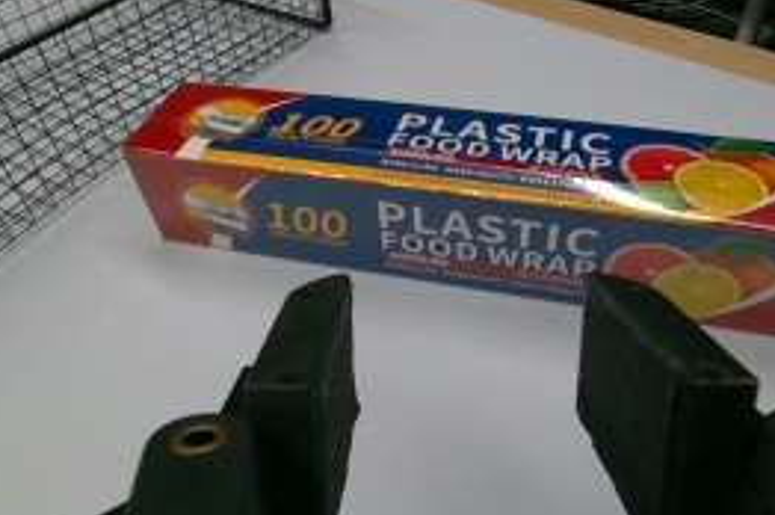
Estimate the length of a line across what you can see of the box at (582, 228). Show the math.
Real span ≈ 7.2 cm
Opposite edges: (574, 304), (595, 125)
Apparent span = √((595 - 574)² + (304 - 125)²) = 180 px
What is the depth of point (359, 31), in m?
0.431
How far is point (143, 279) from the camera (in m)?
0.288
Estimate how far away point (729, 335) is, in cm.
25.2
